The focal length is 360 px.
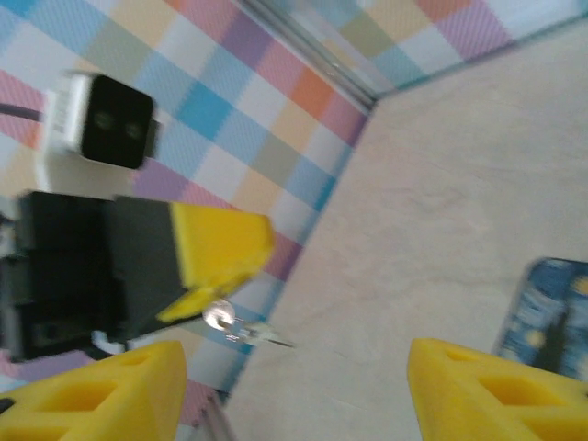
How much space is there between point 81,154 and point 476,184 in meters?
0.437

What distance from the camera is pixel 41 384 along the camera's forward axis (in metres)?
0.070

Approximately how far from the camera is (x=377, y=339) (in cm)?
45.7

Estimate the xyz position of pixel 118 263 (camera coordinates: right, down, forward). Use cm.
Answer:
(-7.4, 1.8, 15.5)

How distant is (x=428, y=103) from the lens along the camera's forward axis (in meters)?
0.628

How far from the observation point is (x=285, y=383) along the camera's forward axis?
22.15 inches

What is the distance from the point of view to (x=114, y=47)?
0.630 m

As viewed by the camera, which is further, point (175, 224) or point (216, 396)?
point (216, 396)

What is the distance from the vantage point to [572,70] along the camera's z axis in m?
0.420

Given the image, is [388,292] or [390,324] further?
[388,292]

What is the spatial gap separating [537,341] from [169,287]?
9.58 inches

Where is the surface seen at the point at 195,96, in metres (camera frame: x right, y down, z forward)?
(-0.182, -0.241, 0.694)

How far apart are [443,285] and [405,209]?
0.501 feet

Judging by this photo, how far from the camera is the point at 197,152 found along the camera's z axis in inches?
27.67

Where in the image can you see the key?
(241, 327)

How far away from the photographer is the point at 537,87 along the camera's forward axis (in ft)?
1.469

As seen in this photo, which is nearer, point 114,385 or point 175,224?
point 114,385

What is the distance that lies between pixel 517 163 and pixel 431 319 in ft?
0.676
